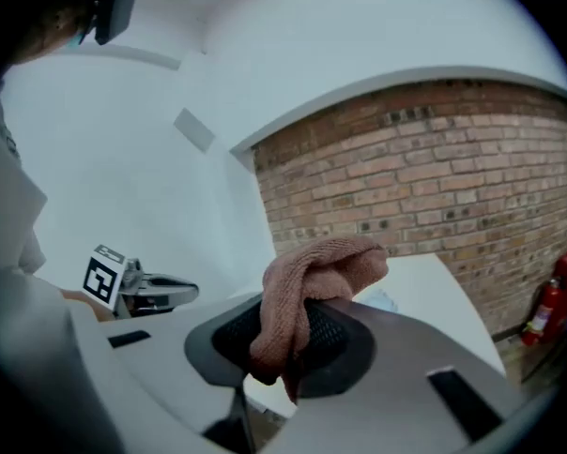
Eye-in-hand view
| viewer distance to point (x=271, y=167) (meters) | 0.749 |
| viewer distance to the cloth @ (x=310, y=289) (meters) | 0.086 |
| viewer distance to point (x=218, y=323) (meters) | 0.062 |
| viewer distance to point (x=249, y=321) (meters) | 0.079 |
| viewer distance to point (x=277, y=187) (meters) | 0.759 |
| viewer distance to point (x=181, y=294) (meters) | 0.188 |
